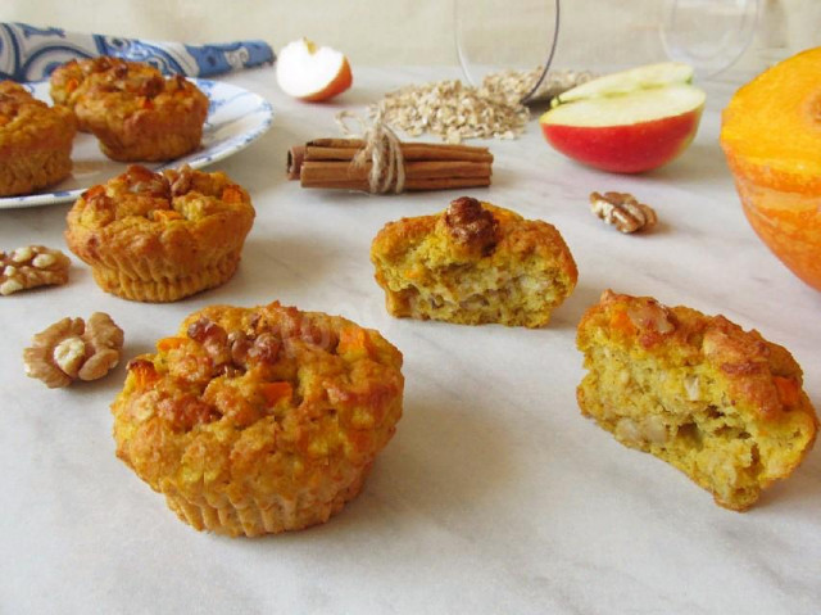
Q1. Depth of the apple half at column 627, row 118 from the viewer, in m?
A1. roughly 0.457 m

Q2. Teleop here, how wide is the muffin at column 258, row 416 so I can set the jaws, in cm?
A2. roughly 7.7 cm

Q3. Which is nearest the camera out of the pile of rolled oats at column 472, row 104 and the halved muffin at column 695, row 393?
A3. the halved muffin

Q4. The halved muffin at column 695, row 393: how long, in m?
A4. roughly 0.072 m

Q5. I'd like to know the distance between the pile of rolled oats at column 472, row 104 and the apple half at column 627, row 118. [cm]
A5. roughly 9.8 cm

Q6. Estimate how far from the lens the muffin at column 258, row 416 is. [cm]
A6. roughly 30.3 cm

